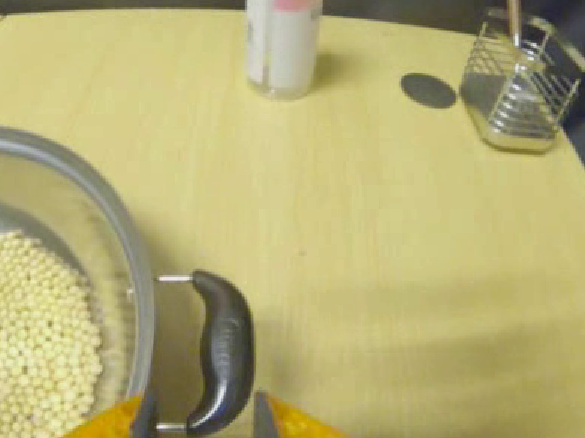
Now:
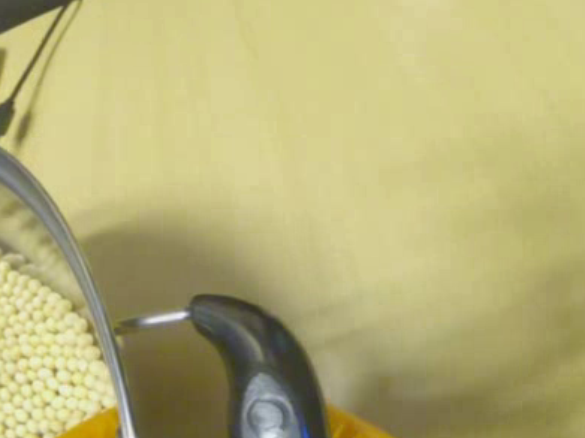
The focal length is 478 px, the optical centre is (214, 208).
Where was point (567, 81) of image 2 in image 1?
[339, 224]
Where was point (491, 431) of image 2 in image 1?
out of view
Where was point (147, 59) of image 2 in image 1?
[0, 87]
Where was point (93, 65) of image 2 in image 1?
out of view
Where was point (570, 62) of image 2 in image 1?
[361, 206]
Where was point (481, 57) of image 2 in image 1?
[260, 175]
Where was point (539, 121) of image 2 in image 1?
[268, 254]
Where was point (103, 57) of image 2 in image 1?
out of view
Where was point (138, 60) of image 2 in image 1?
out of view
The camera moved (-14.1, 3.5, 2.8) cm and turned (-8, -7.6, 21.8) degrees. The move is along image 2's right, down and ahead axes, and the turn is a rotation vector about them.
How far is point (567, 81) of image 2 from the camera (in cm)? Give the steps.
Same point in image 1: (339, 224)
Lens distortion: too large to triangulate
Depth ≈ 26.4 cm
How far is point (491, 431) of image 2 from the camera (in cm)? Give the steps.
Same point in image 1: out of view, so can't triangulate
Depth ≈ 18.8 cm
